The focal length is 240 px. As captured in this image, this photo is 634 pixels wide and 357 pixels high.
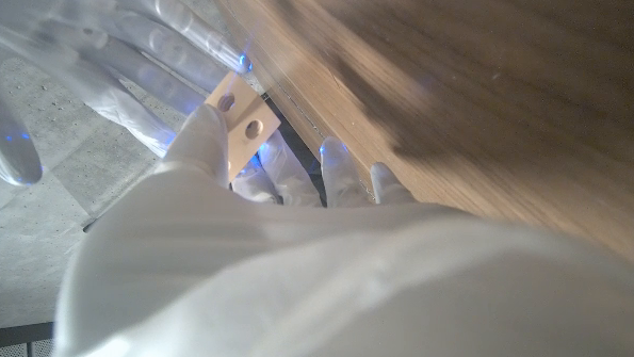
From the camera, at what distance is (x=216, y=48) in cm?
17.8

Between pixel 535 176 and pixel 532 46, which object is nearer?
pixel 532 46

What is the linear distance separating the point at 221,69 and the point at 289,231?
17.6cm

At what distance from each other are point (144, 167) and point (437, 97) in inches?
39.77

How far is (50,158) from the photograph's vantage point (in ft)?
2.184

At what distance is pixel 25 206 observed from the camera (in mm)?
707

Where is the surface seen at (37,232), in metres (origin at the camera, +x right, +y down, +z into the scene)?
(-0.990, 0.177, 0.781)

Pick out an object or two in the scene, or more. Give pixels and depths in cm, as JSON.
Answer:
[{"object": "block", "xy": [242, 115], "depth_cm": 13.1}]

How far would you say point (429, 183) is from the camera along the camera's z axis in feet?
0.601

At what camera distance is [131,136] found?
760 millimetres

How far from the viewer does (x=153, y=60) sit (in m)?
0.180

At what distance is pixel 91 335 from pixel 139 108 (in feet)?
0.529

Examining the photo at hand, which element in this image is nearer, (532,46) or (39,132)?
(532,46)

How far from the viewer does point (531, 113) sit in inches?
3.46

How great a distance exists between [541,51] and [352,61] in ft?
0.391

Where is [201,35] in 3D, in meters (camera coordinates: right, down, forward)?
(-0.085, -0.095, 0.173)

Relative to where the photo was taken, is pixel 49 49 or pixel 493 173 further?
pixel 49 49

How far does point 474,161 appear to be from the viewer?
127 mm
